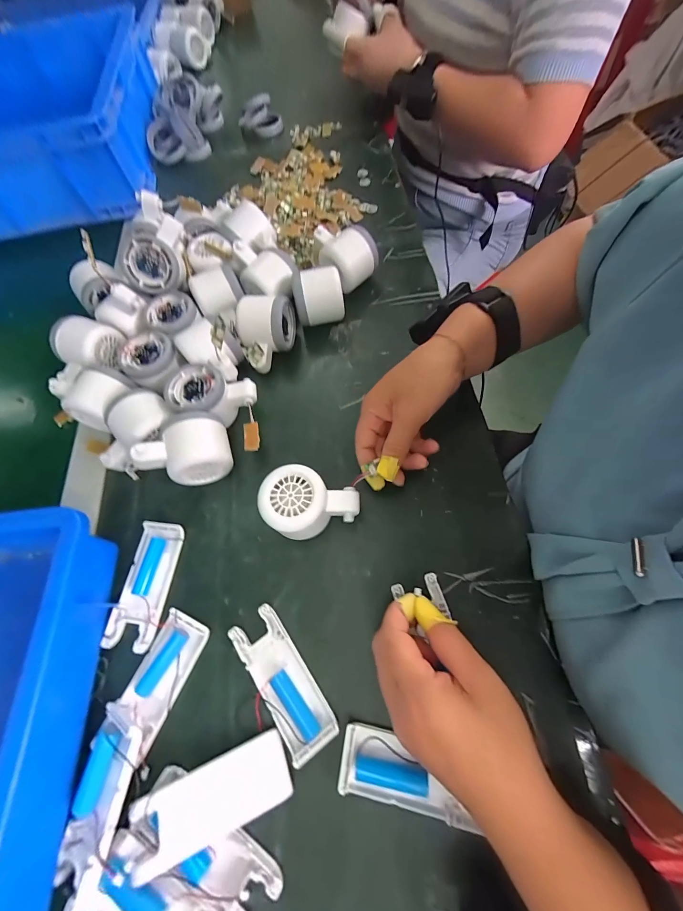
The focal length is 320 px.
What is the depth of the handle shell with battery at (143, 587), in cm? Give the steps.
Opposite edges: (177, 524), (134, 654)
Physical size ~ 12.3 cm
Apparent size = sqrt((177 - 134)**2 + (654 - 524)**2) = 137 px
Depth = focal length * physical size / apparent size = 320 * 12.3 / 137 = 28.7 cm
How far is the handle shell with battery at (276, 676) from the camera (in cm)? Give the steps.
Opposite edges: (259, 606), (327, 744)
Physical size ~ 12.2 cm
Apparent size = sqrt((327 - 259)**2 + (744 - 606)**2) = 154 px
Depth = focal length * physical size / apparent size = 320 * 12.2 / 154 = 25.4 cm
